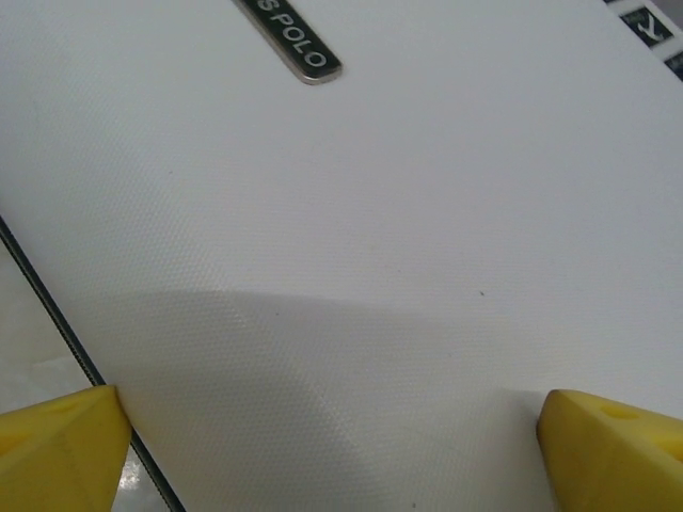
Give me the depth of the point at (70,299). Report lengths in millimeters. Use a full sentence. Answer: Looking through the camera, the point at (70,299) is about 97 mm away.
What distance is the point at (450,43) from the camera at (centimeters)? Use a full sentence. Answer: Along the camera's viewing axis, the point at (450,43) is 13.8 cm out.
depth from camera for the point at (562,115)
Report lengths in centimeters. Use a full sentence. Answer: In this image, the depth of the point at (562,115) is roughly 14.1 cm.
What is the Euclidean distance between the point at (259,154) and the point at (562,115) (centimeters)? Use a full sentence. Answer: The vector from the point at (259,154) to the point at (562,115) has a length of 10.6 cm.
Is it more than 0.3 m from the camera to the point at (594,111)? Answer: no
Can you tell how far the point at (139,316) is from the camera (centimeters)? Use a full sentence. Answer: The point at (139,316) is at a depth of 9.0 cm.
